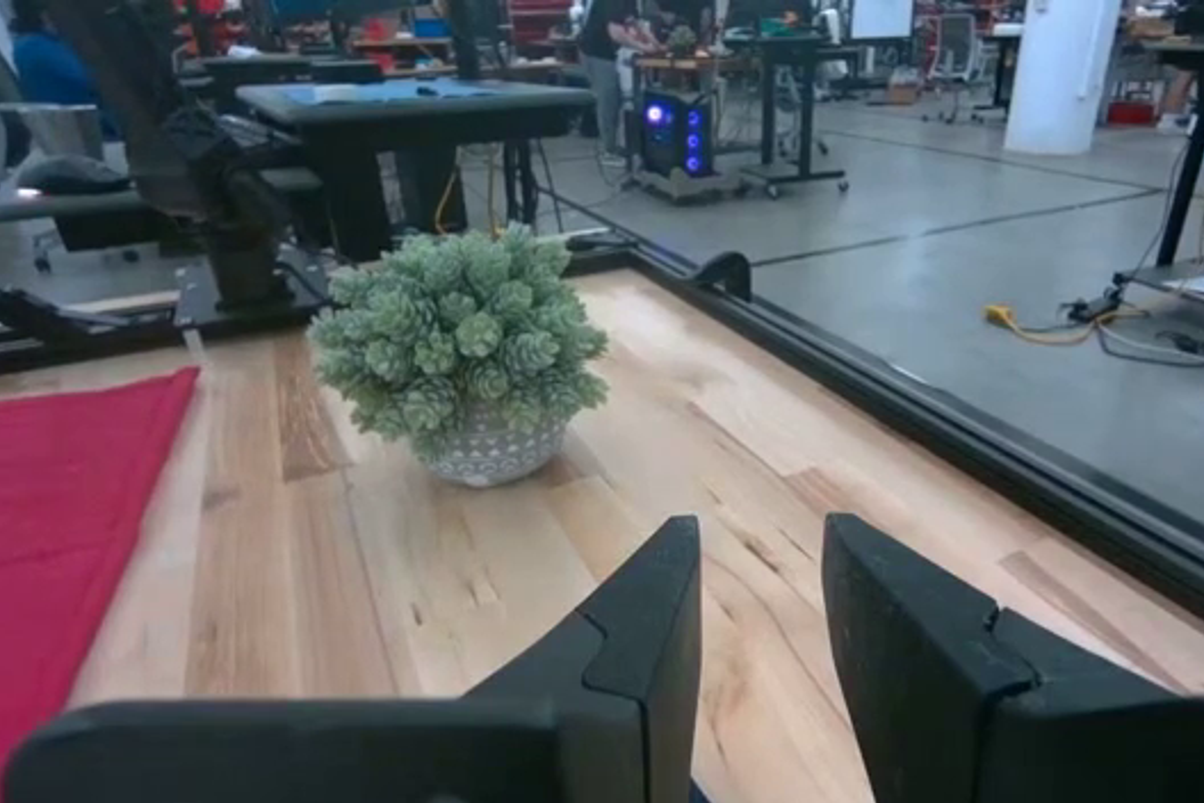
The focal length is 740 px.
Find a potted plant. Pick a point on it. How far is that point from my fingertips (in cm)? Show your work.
Where the fingertips would meet: pixel (761, 539), depth ≈ 10.9 cm
Potted plant: pixel (457, 341), depth ≈ 35.4 cm
Ahead = object depth - fingertip depth = 35.4 - 10.9 = 24.5 cm
Right of the fingertips ≈ -12.2 cm
Down from the fingertips ≈ -5.3 cm
Total distance = √(ahead² + right² + down²) = √(24.5² + (-12.2)² + (-5.3)²) = 27.9 cm
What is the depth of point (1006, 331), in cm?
277.2
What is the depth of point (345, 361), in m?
0.36
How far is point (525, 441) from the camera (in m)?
0.40
